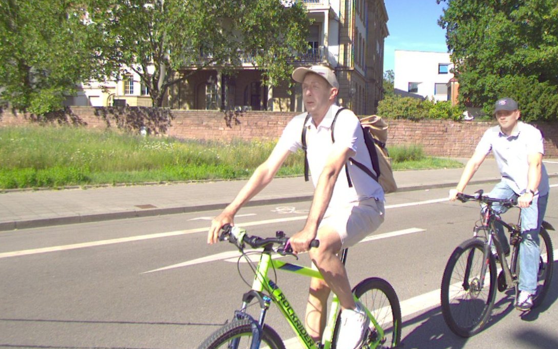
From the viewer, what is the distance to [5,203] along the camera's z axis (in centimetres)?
933

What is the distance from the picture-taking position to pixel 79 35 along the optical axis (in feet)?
95.8

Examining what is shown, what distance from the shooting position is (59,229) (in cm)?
805

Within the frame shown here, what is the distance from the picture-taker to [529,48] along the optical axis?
104 ft

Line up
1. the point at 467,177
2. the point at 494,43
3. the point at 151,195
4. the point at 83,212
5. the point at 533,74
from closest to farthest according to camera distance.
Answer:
the point at 467,177 < the point at 83,212 < the point at 151,195 < the point at 533,74 < the point at 494,43

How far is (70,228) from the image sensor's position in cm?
814

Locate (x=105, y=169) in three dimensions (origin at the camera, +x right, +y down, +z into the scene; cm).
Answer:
(-461, -16, 1356)

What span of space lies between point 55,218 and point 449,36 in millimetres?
37040

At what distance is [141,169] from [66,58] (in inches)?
669

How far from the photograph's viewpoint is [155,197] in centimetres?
1062

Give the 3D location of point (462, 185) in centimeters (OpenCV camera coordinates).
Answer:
(157, 8, 437)

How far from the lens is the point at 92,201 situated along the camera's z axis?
991 centimetres

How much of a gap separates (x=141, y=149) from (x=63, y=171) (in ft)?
15.6

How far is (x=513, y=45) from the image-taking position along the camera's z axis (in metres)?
33.6

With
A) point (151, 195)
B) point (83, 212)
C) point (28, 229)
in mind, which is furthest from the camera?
point (151, 195)

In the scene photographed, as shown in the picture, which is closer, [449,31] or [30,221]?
[30,221]

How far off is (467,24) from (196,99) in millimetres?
23542

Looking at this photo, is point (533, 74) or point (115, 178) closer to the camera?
point (115, 178)

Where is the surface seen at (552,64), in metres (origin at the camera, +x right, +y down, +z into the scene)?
(17.06, -6.61, 31.34)

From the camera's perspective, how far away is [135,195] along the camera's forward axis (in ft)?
35.3

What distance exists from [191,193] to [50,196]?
288cm

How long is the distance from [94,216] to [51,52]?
2202cm

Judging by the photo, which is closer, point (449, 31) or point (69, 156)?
point (69, 156)
